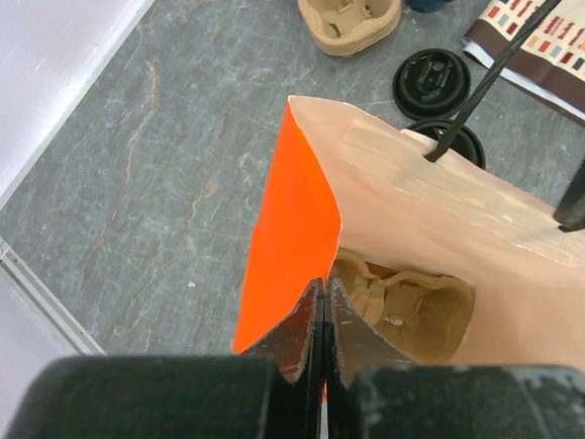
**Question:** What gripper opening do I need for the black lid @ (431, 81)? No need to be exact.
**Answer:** 3 in

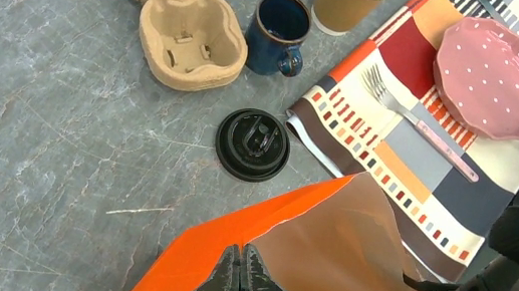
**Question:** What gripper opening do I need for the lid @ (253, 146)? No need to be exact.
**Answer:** 3 in

